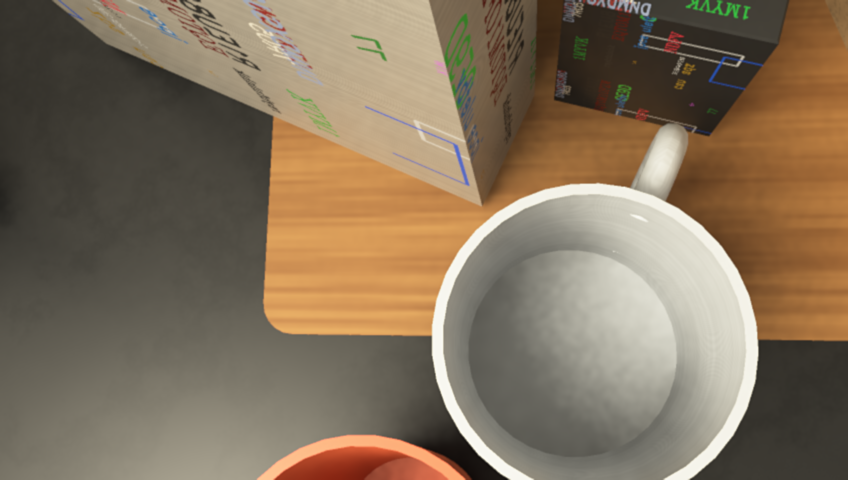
What's the camera's distance to point (840, 77)? Reply in plain English.
32.3 cm from the camera.
In this picture, how far from the camera is the mug at pixel (596, 333)? Reply in plain English.
Roughly 31.4 cm.
Report the point-to-point distance between point (609, 431) and the mug at pixel (596, 333). Reply in plain English.
They're about 3.8 cm apart.
What's the distance between point (9, 224) and point (523, 331)? Reply in plain English.
About 23.9 cm apart.
Is it point (746, 18) or point (783, 47) that's farther from the camera? Reply in plain English.
Point (783, 47).
Compute the depth of point (306, 361) in camera coordinates. Reply in plain English.
Close to 33.2 cm.
which is nearer, point (609, 431) or point (9, 224)
Reply in plain English.
Point (609, 431) is nearer the lens.
Point (523, 331) is how far from the camera? Reply in plain English.
Looks like 31.8 cm.
